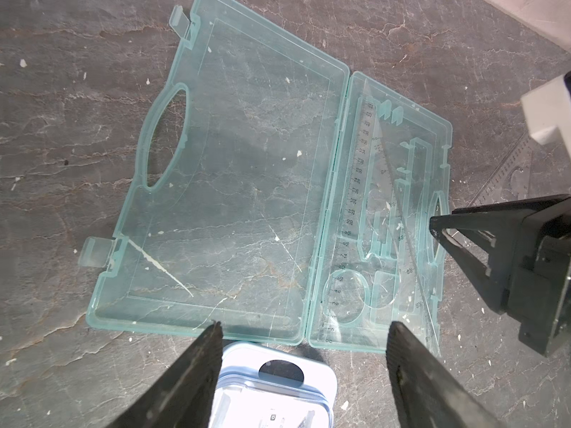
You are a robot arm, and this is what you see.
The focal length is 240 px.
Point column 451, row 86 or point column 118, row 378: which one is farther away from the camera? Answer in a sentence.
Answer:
Depth comparison of point column 451, row 86 and point column 118, row 378: the farther is point column 451, row 86.
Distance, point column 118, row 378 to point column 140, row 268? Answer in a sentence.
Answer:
A string stretched from point column 118, row 378 to point column 140, row 268 would measure 6.8 centimeters.
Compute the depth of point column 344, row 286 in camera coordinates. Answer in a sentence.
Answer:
The distance between the lens and point column 344, row 286 is 22.9 centimeters.
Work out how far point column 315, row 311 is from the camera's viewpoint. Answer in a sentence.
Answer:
The camera sees point column 315, row 311 at a depth of 21.8 centimeters.
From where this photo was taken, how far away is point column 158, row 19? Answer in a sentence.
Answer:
The camera sees point column 158, row 19 at a depth of 20.5 centimeters.
